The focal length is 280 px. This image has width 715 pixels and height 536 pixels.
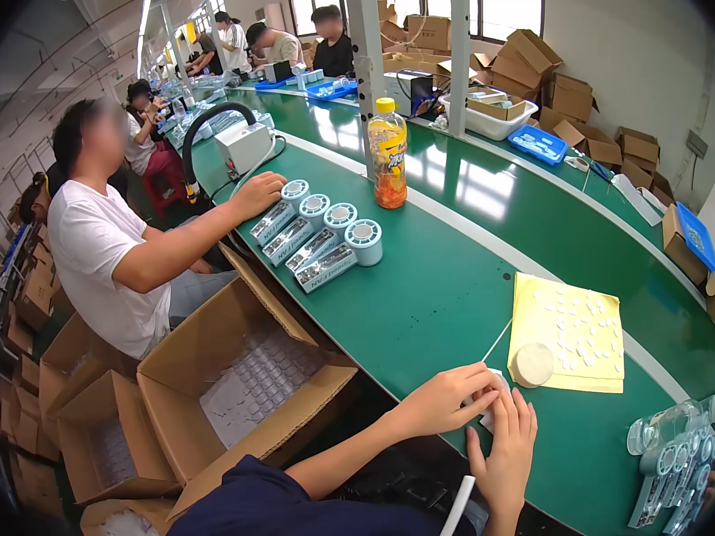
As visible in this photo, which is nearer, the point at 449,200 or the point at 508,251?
the point at 508,251

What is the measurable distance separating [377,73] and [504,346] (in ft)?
1.60

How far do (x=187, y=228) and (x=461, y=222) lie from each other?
546 mm

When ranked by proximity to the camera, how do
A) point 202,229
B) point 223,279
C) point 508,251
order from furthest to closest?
point 223,279
point 202,229
point 508,251

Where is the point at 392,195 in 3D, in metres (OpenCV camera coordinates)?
(0.068, -0.139, 0.512)

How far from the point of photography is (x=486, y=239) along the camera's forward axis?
0.47 m

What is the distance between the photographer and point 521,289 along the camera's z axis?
380 millimetres

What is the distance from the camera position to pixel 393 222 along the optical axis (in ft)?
1.73

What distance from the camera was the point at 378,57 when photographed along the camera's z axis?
37.0 centimetres

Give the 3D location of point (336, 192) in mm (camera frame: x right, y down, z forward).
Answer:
(-48, -170, 603)

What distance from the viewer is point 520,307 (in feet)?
1.20

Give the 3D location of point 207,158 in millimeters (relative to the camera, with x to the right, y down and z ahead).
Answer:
(-680, -491, 1035)

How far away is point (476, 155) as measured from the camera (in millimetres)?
743

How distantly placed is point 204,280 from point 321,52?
185.2cm

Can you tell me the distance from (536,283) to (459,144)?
544mm

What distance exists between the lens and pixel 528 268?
416 mm

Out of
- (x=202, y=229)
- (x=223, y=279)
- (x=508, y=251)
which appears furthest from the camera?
(x=223, y=279)

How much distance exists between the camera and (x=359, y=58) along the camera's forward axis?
1.253 feet

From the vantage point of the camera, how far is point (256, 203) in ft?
1.86

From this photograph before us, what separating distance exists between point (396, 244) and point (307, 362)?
1.500 feet

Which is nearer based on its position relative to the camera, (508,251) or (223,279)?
(508,251)

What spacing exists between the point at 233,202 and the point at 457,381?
1.778 feet
